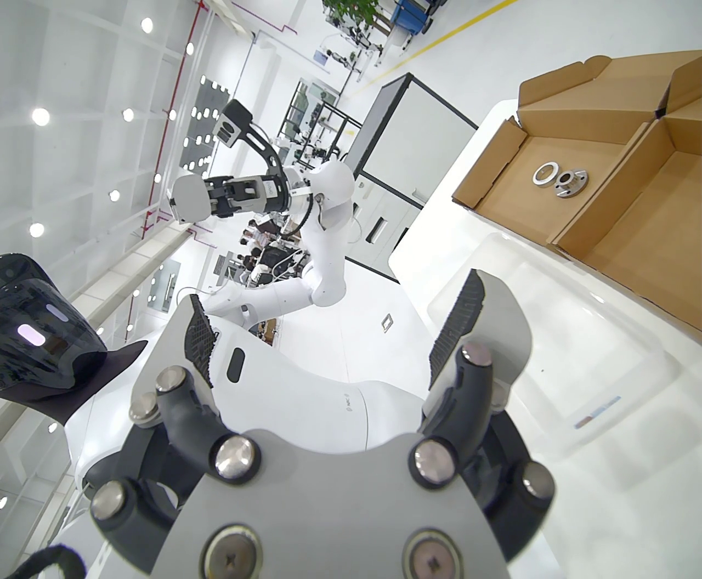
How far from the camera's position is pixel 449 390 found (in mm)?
71

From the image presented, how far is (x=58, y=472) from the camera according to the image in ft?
13.771

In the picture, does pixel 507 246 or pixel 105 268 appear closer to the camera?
pixel 507 246

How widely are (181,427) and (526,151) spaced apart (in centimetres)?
77.3

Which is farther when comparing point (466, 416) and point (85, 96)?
point (85, 96)

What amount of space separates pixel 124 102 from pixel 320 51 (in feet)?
11.633

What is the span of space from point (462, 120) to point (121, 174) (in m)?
5.399

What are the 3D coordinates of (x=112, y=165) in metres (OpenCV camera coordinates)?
(-3.561, -1.887, 4.082)

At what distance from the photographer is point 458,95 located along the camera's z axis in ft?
8.020

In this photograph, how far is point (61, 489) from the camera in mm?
4130

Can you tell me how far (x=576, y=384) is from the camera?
336 mm

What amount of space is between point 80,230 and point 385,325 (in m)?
4.898

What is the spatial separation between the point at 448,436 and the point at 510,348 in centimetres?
3.5

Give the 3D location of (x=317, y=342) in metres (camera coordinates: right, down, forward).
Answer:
(-0.293, 0.915, 4.018)

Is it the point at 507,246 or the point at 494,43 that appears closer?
the point at 507,246

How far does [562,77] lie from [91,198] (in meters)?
5.585

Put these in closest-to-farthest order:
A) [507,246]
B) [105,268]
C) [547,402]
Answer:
[547,402]
[507,246]
[105,268]

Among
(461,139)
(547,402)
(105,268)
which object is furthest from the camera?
(105,268)

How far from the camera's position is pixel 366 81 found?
4.840 m

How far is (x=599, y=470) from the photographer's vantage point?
27.9 centimetres

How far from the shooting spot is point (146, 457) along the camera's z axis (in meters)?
0.066

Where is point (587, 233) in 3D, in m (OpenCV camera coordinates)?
(0.378, -0.075, 0.363)

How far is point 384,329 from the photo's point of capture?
2.618m
